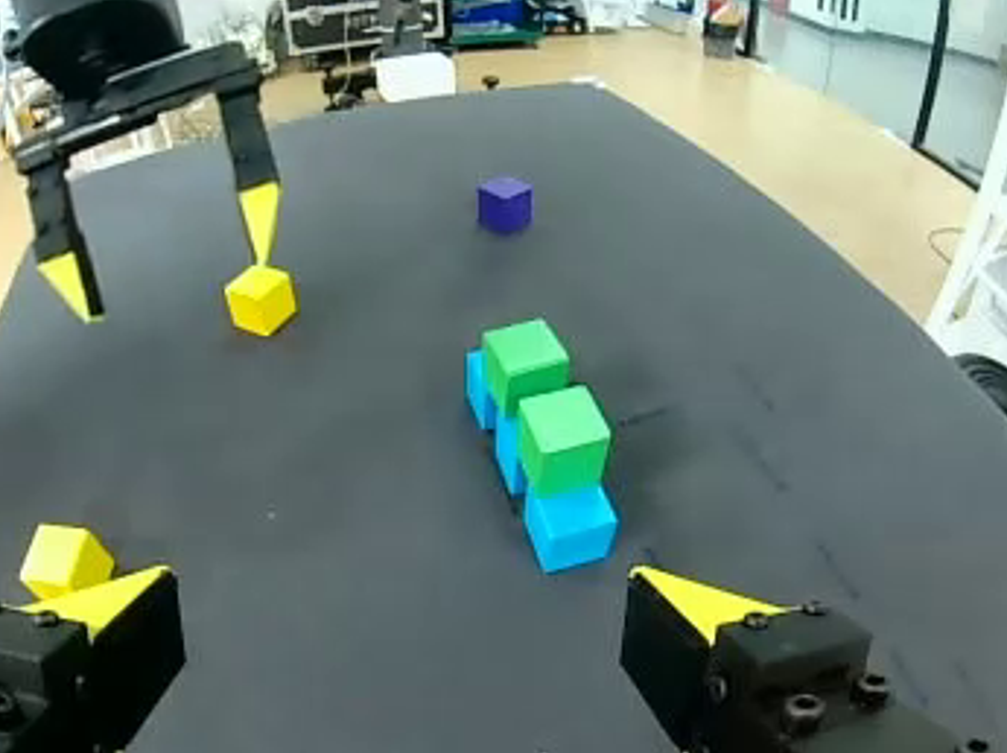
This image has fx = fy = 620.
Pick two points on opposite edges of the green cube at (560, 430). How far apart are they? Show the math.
True size ≈ 4.0 cm
Endpoints: (551, 392), (575, 488)
Size in pixels = sqrt((575 - 551)^2 + (488 - 392)^2) = 99 px
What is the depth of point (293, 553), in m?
0.26
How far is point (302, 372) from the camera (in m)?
0.35
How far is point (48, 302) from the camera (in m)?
0.43
